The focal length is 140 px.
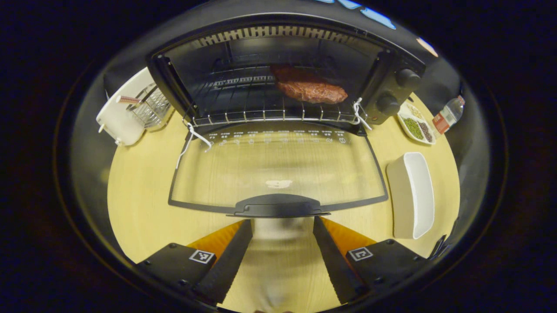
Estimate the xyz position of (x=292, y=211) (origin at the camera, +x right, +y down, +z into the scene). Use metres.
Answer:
(0.013, 0.058, 0.128)

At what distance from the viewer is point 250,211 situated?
0.127 m

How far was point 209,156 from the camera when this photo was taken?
0.625ft

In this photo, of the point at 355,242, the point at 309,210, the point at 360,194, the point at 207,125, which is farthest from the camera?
the point at 207,125

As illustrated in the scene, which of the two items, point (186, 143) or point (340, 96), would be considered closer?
point (340, 96)

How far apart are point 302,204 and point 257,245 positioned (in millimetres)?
83

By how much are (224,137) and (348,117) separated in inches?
7.25

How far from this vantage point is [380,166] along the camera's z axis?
0.179 m

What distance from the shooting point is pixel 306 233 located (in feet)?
0.468

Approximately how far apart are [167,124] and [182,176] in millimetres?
165

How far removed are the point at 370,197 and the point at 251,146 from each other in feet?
0.629

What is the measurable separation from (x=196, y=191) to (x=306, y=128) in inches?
7.64

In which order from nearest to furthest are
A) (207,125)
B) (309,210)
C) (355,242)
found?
(355,242) < (309,210) < (207,125)

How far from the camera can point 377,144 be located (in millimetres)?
195

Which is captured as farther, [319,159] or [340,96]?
[319,159]

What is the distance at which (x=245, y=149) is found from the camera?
0.635 feet

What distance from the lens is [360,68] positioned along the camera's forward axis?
116 millimetres

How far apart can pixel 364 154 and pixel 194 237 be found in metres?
0.285

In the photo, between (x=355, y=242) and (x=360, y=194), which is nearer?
(x=355, y=242)

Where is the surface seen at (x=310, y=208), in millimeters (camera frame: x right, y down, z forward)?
(32, 56, 129)

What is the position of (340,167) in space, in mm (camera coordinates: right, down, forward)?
(86, 13, 179)

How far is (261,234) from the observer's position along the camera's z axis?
5.66 inches

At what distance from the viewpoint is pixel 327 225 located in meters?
0.118
